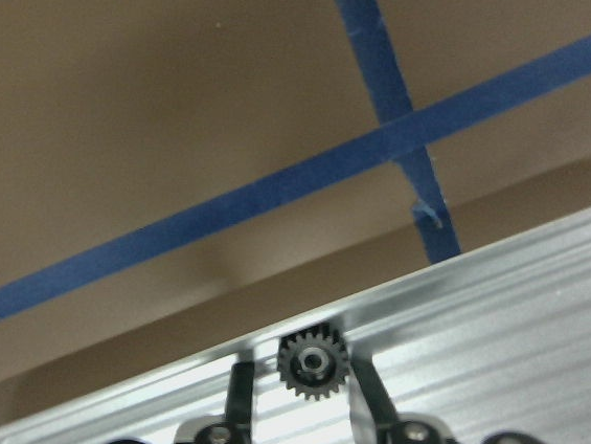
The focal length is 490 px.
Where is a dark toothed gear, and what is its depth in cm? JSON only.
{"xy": [312, 359], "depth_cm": 14.8}
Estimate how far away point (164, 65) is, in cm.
13.4
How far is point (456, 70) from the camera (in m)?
0.13
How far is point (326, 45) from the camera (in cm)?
13.2
